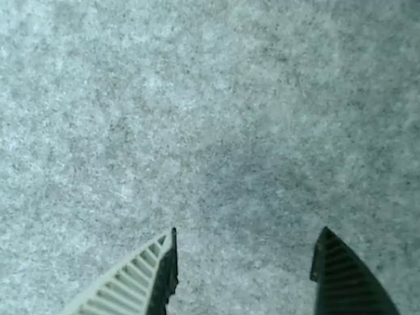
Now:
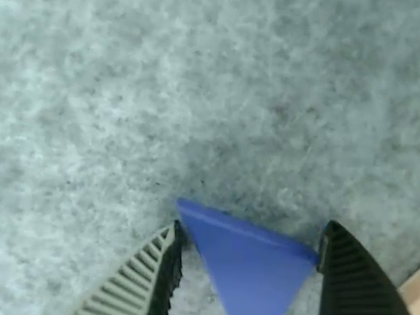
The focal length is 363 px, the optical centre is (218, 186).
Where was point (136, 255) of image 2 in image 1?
on the gripper
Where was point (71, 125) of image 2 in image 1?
out of view
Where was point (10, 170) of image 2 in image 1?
[383, 165]
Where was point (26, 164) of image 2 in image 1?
[395, 161]
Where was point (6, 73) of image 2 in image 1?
[396, 96]
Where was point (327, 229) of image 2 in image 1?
on the gripper
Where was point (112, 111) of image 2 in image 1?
out of view
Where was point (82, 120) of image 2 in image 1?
out of view
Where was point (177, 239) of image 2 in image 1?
on the gripper
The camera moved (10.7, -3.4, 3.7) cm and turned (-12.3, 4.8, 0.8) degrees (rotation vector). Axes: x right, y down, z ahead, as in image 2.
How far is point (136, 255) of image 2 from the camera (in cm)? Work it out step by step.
In image 1: it moves with the camera, so can't triangulate
Depth ≈ 10.0 cm
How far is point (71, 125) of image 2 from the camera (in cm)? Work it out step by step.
In image 1: out of view, so can't triangulate
Depth ≈ 9.7 cm
